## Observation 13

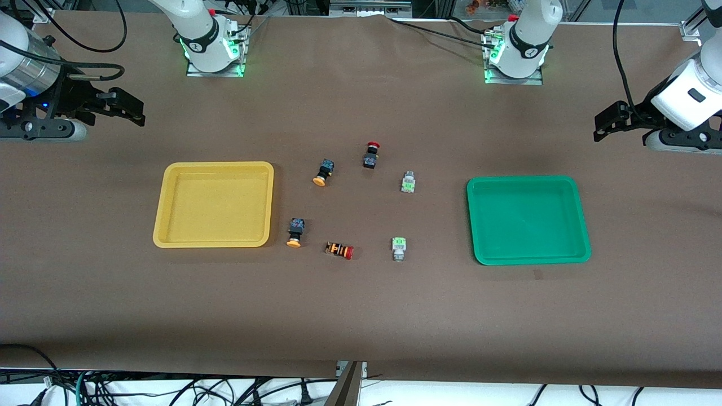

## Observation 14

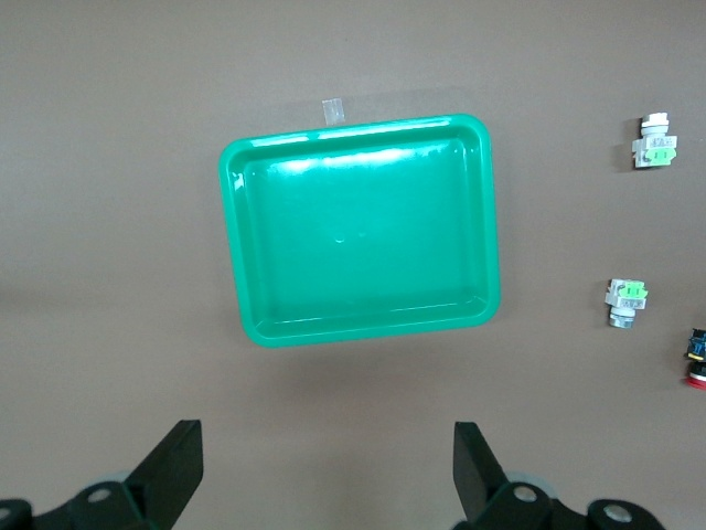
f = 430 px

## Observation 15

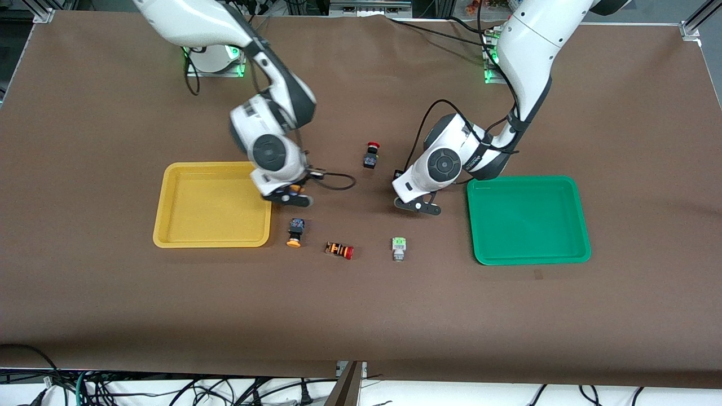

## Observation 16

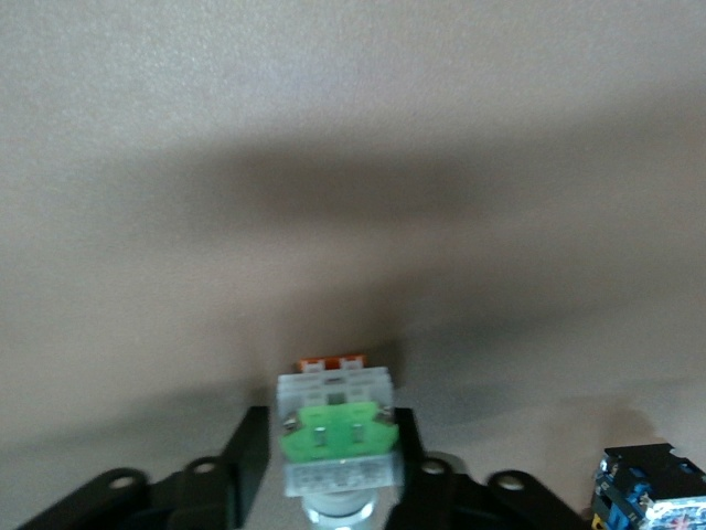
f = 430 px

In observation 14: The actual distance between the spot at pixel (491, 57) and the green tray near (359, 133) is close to 190 millimeters.
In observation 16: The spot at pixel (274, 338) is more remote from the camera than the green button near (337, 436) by 22 millimeters.
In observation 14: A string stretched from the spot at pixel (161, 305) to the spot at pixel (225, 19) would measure 376 millimeters.
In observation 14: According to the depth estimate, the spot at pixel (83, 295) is 582 millimeters from the camera.
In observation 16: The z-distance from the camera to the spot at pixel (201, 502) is 94 millimeters.
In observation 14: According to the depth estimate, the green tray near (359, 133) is 519 millimeters from the camera.
